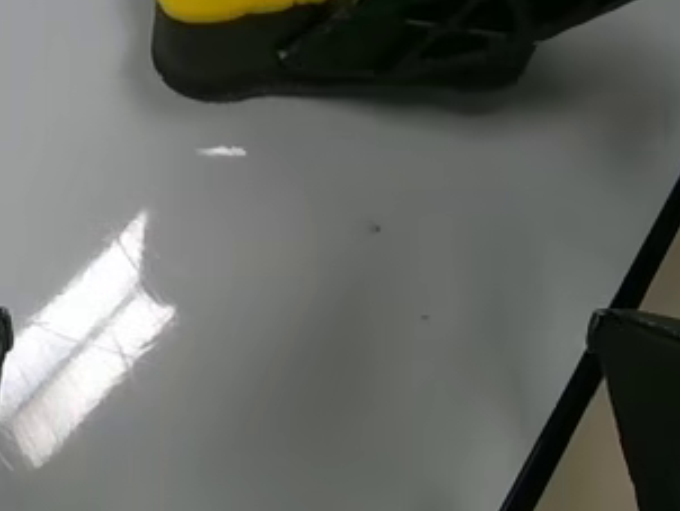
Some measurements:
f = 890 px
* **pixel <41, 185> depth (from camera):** 14.7cm
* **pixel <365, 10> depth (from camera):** 13.9cm
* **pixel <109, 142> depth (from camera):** 15.4cm
